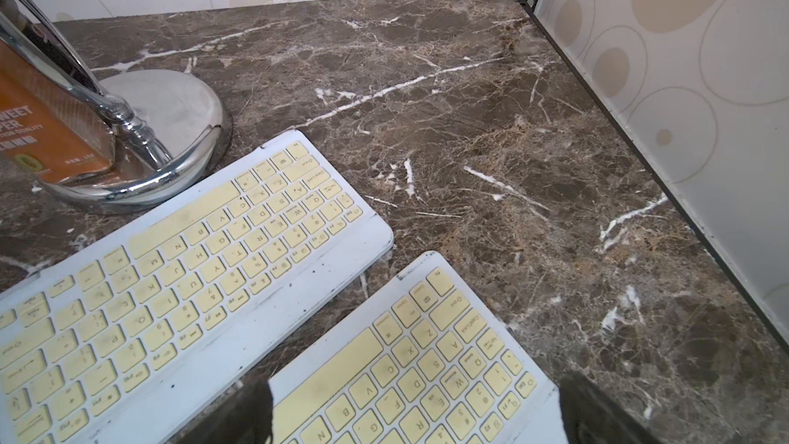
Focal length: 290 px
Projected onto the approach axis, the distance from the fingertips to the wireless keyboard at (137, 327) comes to 7.9 cm.
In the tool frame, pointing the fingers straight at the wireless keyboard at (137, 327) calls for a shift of 18.4 cm left and 5.5 cm down.
